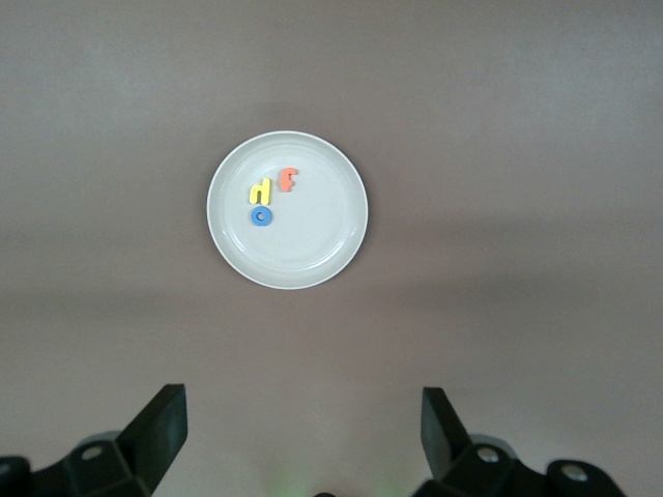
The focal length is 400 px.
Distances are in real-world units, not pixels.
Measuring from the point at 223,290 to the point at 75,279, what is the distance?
0.656ft

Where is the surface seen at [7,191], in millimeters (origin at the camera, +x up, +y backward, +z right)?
(75, -504, -415)

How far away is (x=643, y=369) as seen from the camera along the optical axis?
1.975ft

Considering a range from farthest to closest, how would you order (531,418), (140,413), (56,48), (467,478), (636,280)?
(531,418) > (636,280) > (56,48) > (140,413) > (467,478)

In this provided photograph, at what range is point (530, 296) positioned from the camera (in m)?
0.565

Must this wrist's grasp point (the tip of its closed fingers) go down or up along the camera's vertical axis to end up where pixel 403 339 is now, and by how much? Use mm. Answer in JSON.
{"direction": "down", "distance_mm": 68}

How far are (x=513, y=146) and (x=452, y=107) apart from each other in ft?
0.312

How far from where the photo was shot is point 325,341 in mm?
574

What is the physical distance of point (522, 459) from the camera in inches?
25.21

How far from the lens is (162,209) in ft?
1.698

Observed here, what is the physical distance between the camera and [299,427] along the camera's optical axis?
0.612 m

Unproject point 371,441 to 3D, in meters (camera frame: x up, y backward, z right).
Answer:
(-0.299, -0.623, 0.058)

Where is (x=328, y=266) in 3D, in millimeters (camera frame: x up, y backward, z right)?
(-22, -533, -7)

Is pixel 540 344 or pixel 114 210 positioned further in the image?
pixel 540 344

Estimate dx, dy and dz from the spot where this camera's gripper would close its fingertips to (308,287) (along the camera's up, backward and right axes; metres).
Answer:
(0.010, -0.370, -0.024)

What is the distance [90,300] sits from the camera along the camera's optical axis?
0.548m

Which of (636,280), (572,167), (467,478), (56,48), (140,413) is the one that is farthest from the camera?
(636,280)

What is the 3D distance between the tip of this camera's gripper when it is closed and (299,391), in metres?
0.459

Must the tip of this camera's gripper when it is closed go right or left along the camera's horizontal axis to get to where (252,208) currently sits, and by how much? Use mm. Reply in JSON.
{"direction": "left", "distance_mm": 94}

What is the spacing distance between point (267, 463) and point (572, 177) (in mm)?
610

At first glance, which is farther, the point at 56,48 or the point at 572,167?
the point at 572,167

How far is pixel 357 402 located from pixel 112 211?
436 millimetres

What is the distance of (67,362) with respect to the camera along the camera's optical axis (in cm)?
57.2

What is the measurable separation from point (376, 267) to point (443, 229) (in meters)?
0.103

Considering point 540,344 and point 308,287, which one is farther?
point 540,344

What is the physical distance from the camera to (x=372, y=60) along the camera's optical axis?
0.477 meters

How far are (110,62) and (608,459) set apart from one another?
3.021 ft
